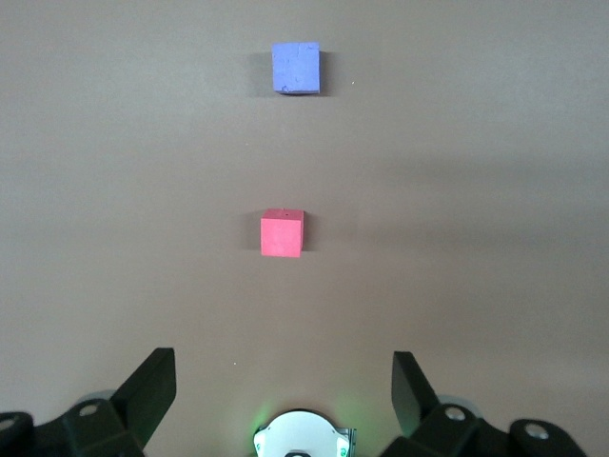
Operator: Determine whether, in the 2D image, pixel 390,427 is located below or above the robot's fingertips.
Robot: Below.
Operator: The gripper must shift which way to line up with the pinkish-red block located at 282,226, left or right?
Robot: Left.
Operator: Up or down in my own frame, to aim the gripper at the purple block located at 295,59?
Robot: Up.
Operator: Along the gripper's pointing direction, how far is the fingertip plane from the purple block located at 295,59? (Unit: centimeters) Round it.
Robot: About 34 centimeters.
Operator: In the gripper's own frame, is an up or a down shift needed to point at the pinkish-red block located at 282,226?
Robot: Up.
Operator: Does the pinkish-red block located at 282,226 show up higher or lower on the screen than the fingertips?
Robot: Higher.
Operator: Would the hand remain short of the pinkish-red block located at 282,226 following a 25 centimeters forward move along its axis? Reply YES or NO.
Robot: YES.
